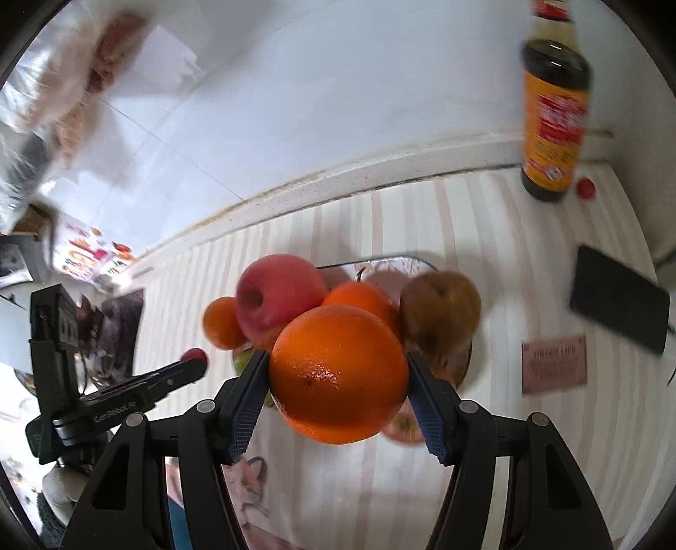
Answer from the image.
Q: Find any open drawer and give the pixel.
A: I can't find the open drawer in this picture.
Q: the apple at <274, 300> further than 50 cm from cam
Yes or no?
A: no
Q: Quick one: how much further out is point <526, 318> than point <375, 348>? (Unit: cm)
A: 10.1 cm
